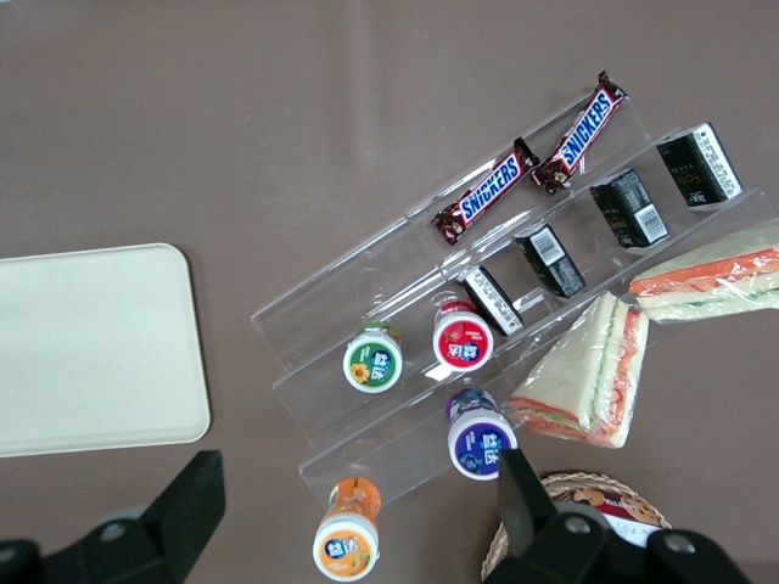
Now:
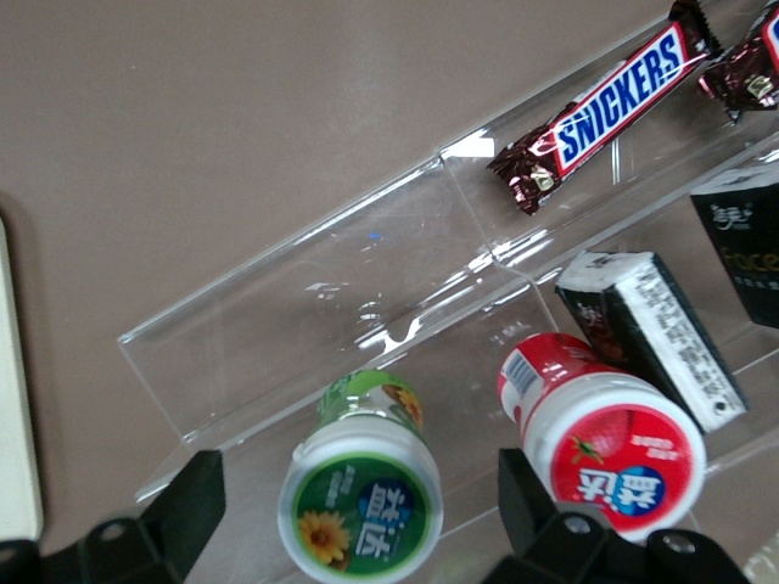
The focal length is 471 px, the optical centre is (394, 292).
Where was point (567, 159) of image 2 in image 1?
[467, 218]
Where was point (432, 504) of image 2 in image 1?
[397, 359]
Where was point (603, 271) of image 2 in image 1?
[465, 273]
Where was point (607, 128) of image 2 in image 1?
[485, 202]
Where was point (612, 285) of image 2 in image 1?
[465, 278]
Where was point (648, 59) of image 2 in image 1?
[502, 169]
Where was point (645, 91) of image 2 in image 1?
[502, 184]
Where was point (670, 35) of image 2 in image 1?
[511, 157]
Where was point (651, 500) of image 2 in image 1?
[475, 355]
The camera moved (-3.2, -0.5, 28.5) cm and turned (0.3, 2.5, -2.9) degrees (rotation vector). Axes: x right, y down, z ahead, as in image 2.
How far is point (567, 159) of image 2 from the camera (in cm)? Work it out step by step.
Match in image 1: (467, 218)
Lens distortion: small
Without the rotation = (467, 218) rotated by (-0.3, -2.5, 2.9) degrees = (450, 224)
Disparity in x = 450 − 567 = -117 px
Pixels from centre = 450 − 394 = 56 px
Depth = (focal length × move right − pixels from centre × move ahead) ÷ disparity = (471 × (-3.2) − 56 × 28.5) ÷ (-117) = (-1507.2 − 1596) ÷ (-117) = -3103.2 ÷ (-117) = 26.5 cm
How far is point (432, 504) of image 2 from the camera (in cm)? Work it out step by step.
Match in image 1: (397, 359)
Lens distortion: small
Without the rotation = (397, 359) rotated by (-0.3, -2.5, 2.9) degrees = (373, 361)
Disparity in y = 361 − 504 = -143 px
Pixels from centre = 361 − 292 = 69 px
Depth = (focal length × move down − pixels from centre × move ahead) ÷ disparity = (471 × (-0.5) − 69 × 28.5) ÷ (-143) = (-235.5 − 1966.5) ÷ (-143) = -2202 ÷ (-143) = 15.4 cm
